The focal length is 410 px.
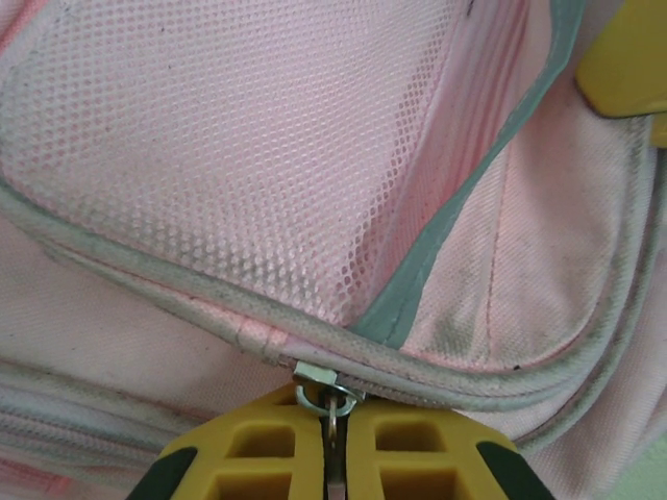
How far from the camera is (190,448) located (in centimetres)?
6.3

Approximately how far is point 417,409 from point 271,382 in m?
0.030

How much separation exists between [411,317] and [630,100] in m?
0.071

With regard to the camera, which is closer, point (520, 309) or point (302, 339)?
point (302, 339)

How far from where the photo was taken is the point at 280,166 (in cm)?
8.2

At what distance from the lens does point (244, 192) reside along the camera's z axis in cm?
7.7

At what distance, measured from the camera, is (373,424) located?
7.0cm

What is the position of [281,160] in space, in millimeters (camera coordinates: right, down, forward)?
(-10, -17, 82)

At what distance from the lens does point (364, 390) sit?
0.071m

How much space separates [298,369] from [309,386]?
10 mm

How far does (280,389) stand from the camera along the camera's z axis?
0.276ft

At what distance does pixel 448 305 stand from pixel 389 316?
0.014m

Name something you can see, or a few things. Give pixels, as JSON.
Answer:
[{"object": "mesh pocket", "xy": [229, 146]}]

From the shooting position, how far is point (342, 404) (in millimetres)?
71

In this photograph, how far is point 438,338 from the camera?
0.255 feet

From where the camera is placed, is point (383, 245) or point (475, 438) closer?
point (475, 438)

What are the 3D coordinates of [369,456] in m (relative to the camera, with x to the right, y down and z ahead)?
(0.006, 0.031, 0.060)
